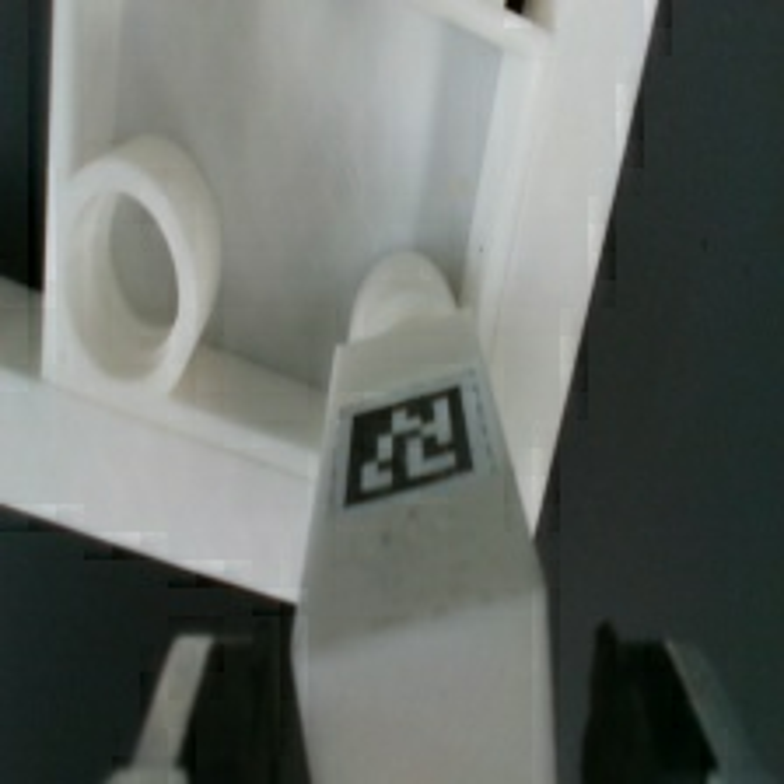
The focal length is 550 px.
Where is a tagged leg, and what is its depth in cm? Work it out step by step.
Pixel: (421, 526)
Edge pixels: (313, 530), (526, 530)
Apparent span = 526 - 313 = 213 px
Physical span ≈ 3.0 cm
Distance from the camera = focal length · physical span / apparent span = 550 · 3.0 / 213 = 7.7 cm
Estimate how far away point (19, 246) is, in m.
0.15
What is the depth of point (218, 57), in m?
0.14
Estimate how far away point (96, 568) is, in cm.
17.0
